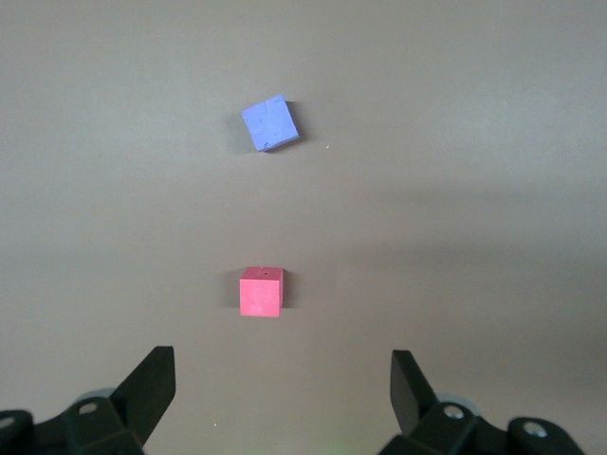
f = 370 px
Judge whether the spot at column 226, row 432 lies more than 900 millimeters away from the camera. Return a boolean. false
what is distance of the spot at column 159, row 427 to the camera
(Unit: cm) 66.8 centimeters
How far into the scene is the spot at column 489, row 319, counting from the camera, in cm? 61.4 centimeters
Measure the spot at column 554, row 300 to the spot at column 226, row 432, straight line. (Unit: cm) 61.7 centimeters
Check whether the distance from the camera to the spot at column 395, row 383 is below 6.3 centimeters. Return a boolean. false
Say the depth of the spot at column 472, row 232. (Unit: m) 0.585 meters
